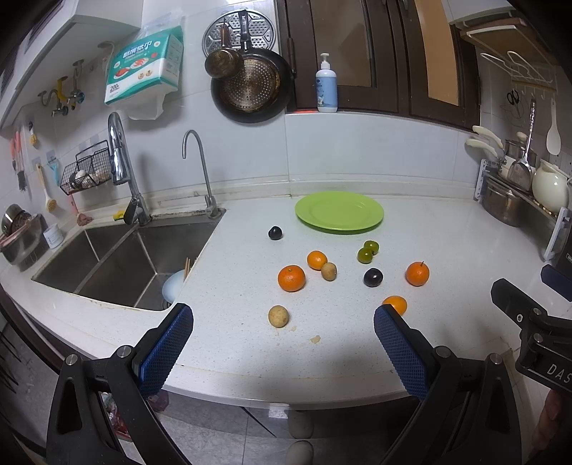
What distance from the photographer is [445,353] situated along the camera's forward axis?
2.36 inches

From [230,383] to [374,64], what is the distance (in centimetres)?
84.4

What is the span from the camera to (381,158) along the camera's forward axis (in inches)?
23.08

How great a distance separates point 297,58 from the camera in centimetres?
48.8

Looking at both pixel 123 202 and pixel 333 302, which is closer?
pixel 333 302

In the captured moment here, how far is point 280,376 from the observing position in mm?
217

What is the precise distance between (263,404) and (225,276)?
228mm

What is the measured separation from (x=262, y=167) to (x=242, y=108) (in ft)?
0.626

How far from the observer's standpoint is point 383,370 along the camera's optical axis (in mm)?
206

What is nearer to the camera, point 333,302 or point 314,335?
point 314,335

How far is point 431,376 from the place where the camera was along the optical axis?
5.4 centimetres

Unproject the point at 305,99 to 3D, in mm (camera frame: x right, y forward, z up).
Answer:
(67, 563, 433)

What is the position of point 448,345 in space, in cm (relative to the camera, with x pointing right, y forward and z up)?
(22.0, 20.8, -13.7)

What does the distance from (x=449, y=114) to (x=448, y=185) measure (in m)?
0.268

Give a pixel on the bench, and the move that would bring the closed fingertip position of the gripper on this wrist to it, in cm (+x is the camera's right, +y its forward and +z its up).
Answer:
(447, 247), offset (35.8, 25.3, 2.5)

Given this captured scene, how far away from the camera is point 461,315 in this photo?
241 millimetres

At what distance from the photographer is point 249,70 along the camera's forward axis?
43.2cm

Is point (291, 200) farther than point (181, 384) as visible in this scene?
Yes
